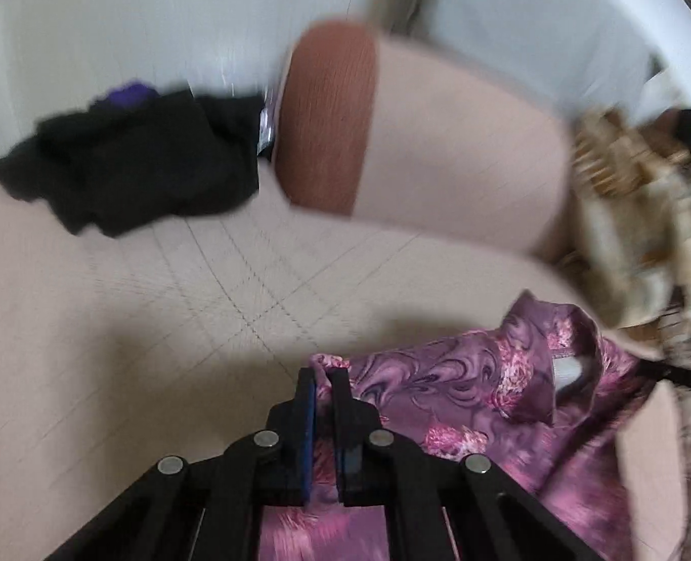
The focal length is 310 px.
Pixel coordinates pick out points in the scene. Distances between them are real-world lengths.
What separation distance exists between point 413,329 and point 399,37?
0.448 m

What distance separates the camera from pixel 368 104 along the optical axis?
1.023ft

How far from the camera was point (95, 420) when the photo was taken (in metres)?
0.151

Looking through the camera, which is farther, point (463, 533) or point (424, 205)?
point (424, 205)

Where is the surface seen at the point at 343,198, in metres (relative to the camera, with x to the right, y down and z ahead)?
(-0.002, -0.099, 0.367)

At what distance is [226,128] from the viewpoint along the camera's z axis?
11.11 inches

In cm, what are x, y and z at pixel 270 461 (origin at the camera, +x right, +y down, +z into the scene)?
(-1.8, 4.5, 6.6)

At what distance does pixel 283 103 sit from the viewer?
1.127 ft

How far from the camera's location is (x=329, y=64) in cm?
31.4

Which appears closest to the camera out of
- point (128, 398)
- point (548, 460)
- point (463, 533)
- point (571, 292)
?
point (463, 533)

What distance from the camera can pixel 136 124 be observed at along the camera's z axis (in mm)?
231

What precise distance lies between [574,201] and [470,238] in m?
0.189

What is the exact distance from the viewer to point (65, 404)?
146mm

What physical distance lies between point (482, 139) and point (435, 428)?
357mm

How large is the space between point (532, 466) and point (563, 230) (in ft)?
1.399

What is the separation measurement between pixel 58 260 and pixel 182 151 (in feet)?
0.551

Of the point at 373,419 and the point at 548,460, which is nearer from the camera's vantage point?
the point at 373,419

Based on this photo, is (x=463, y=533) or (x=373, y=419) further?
(x=373, y=419)

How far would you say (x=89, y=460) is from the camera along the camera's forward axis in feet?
0.431

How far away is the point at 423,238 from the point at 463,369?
0.279 meters

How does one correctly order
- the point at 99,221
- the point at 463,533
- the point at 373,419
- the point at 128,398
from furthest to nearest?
the point at 99,221, the point at 128,398, the point at 373,419, the point at 463,533

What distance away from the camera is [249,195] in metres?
0.310

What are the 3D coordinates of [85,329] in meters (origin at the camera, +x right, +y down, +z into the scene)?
(-0.212, 0.037, 0.187)
